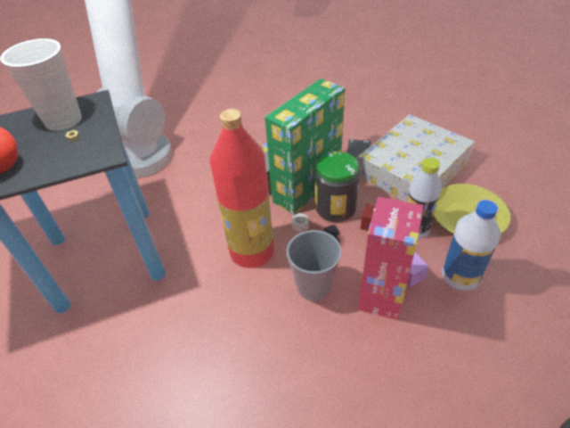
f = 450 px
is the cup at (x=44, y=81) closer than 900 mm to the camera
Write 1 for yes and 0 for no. 1
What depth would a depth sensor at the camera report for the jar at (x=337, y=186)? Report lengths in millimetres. 846
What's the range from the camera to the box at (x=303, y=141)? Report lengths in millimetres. 837
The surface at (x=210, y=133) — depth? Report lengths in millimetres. 1156
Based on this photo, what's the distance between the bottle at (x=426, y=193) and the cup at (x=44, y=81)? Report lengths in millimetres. 626
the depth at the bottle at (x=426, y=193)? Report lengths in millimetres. 796
